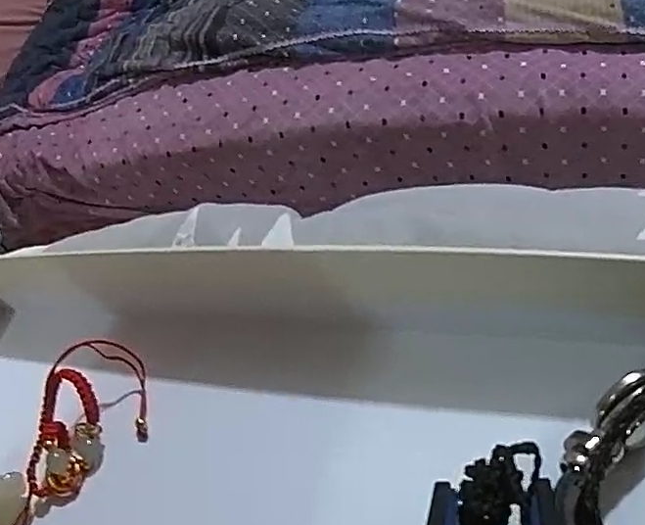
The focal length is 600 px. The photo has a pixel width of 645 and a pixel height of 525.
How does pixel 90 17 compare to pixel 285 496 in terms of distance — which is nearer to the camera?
pixel 285 496

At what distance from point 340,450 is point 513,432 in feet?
0.15

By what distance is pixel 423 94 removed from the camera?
78.3cm

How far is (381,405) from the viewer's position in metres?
0.16

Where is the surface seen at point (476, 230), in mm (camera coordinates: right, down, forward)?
(49, -11, 189)

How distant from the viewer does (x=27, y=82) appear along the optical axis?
1.27m

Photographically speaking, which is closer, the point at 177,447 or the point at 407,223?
the point at 177,447

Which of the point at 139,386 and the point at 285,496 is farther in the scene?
the point at 139,386

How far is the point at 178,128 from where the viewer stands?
95.6 cm

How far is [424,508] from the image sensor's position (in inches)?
5.29

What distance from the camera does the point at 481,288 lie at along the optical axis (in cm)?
14.0

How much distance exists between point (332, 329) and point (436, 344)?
0.03m

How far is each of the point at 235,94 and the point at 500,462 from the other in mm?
890

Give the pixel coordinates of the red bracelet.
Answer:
[70, 432]

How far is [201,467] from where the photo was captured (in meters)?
0.16

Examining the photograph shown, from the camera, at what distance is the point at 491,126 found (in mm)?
746

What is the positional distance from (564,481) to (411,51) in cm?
79.1

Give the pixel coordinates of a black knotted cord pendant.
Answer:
(501, 491)

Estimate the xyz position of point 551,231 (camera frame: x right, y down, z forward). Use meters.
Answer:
(0.070, -0.010, 0.177)
